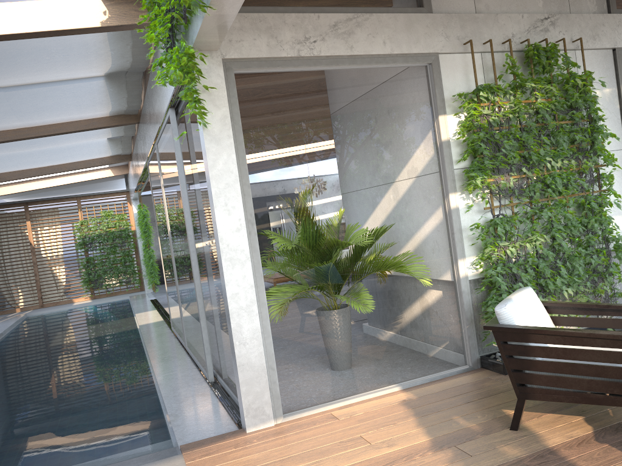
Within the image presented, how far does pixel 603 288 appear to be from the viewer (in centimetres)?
485

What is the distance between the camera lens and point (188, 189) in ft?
17.8

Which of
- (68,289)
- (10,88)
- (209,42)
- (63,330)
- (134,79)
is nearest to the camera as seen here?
(209,42)

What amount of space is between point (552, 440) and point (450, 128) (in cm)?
252

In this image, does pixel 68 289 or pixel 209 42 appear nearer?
pixel 209 42

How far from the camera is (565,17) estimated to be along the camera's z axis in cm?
492

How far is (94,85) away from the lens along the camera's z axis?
23.3ft

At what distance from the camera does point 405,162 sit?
172 inches

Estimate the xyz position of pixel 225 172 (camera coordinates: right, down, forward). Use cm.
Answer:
(-60, -43, 380)

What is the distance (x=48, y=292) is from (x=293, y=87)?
47.9 ft

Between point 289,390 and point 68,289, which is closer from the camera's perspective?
point 289,390

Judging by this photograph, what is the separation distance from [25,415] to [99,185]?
38.7 ft

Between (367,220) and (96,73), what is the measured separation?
14.2 feet

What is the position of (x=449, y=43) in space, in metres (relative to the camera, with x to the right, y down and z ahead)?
(1.15, -1.58, 4.48)

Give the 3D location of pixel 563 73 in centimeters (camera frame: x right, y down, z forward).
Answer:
(218, -138, 466)

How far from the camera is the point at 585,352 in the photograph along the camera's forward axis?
2.98m

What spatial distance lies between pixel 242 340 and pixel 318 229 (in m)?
1.00

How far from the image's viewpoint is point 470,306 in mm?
4504

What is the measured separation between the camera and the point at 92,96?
7391 millimetres

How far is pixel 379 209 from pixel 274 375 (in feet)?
4.96

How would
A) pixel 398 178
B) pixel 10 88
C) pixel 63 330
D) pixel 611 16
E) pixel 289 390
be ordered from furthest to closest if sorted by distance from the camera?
pixel 63 330
pixel 10 88
pixel 611 16
pixel 398 178
pixel 289 390

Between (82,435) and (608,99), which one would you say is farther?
(608,99)

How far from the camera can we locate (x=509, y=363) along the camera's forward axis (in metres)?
3.23
